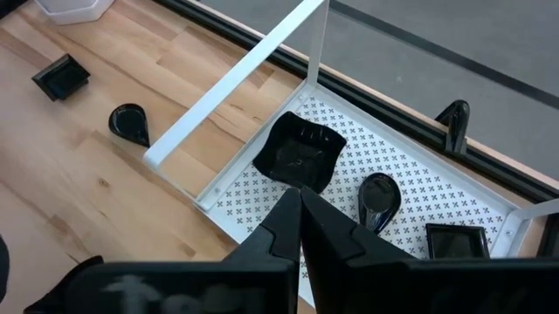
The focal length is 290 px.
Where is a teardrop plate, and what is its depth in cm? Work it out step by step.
Location: (380, 196)
Endpoints: (359, 189), (395, 214)
Size in pixels = √((395 - 359)² + (214 - 189)²) = 44 px
Physical size ≈ 4.8 cm
Distance = focal length · physical size / size in pixels = 290 · 4.8 / 44 = 31.6 cm
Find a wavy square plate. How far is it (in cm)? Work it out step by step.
Location: (297, 155)
Endpoints: (267, 139), (334, 168)
Size in pixels = √((334 - 267)² + (168 - 139)²) = 73 px
Physical size ≈ 8.8 cm
Distance = focal length · physical size / size in pixels = 290 · 8.8 / 73 = 35.0 cm
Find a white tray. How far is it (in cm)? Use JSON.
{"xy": [410, 178], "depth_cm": 35.5}
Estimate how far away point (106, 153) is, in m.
0.379
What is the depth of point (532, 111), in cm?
138.2
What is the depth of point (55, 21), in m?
0.464
